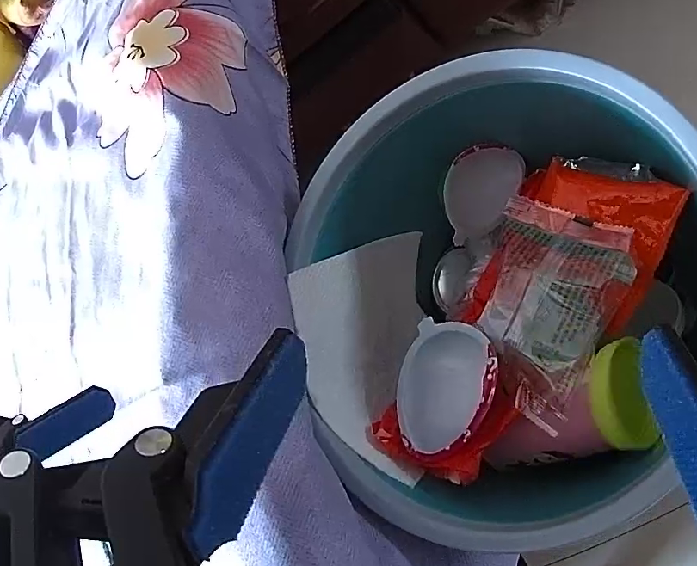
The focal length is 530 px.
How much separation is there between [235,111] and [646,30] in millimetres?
602

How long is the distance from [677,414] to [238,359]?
17.4 centimetres

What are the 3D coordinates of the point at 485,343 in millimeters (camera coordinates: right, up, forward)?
(65, -30, 249)

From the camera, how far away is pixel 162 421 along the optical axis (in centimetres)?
23.7

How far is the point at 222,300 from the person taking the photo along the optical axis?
9.17 inches

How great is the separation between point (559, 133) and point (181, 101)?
0.207 meters

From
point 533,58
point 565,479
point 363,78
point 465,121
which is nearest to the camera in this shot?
point 533,58

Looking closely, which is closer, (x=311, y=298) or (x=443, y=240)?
(x=311, y=298)

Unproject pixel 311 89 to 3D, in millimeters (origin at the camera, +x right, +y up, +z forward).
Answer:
(-51, 233, 619)

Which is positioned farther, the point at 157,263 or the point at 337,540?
the point at 157,263

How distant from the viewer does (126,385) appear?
0.870 ft

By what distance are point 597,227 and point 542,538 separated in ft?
0.483

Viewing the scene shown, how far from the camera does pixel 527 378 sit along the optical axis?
0.784 ft

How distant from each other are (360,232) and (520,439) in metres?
0.150

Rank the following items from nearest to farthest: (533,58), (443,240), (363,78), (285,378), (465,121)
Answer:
(285,378) → (533,58) → (465,121) → (443,240) → (363,78)

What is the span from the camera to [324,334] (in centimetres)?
27.6

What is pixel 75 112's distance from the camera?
1.296 feet

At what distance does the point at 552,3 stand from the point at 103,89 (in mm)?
616

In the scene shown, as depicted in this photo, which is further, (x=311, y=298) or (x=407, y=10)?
(x=407, y=10)

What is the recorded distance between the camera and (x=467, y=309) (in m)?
0.272

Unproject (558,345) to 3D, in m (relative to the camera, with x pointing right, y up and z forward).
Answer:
(0.096, -0.031, 0.231)

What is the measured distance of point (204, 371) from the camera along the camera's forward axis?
8.87 inches

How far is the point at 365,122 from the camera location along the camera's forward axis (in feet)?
0.902
